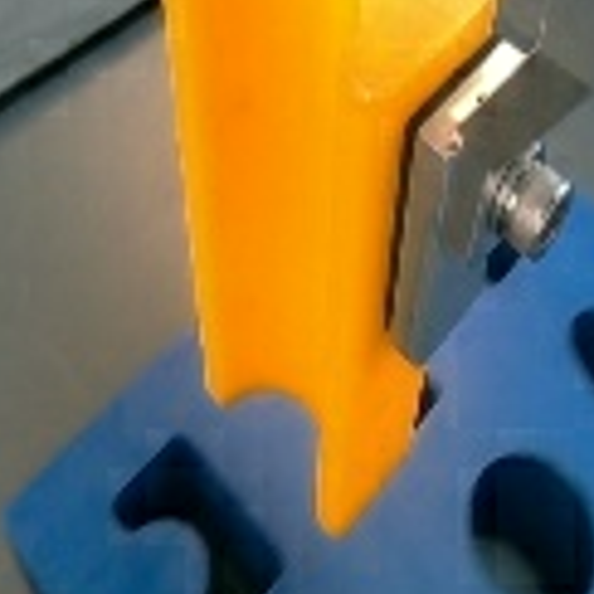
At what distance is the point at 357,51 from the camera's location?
108mm

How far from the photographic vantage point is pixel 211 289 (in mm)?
168

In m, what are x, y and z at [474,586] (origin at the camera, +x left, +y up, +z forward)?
(-0.055, -0.067, 0.231)

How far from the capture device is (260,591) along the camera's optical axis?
0.845 feet

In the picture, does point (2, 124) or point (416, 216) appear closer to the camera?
point (416, 216)

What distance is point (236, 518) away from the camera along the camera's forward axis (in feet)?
0.807

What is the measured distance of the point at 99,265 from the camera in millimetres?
345

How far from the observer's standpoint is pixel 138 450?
9.70 inches

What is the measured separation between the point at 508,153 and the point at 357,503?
8.8 centimetres

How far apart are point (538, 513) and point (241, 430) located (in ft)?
0.356

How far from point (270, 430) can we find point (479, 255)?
0.144 metres

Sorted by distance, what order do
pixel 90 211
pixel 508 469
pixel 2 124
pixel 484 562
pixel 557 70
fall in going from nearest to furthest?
1. pixel 557 70
2. pixel 508 469
3. pixel 484 562
4. pixel 90 211
5. pixel 2 124

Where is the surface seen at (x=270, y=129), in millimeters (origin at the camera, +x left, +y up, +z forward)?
(5, 23, 144)

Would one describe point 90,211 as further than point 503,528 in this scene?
Yes

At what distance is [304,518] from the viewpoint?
238 mm

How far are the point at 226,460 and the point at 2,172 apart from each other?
191mm

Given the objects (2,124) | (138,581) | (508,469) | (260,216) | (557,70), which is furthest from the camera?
(2,124)

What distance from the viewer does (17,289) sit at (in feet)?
1.103

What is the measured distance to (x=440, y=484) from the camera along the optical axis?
24.7cm

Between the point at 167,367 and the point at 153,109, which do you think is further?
the point at 153,109

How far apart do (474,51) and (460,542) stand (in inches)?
6.03

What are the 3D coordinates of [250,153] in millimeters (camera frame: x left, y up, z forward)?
(9, 21, 147)

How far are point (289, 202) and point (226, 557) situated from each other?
144mm
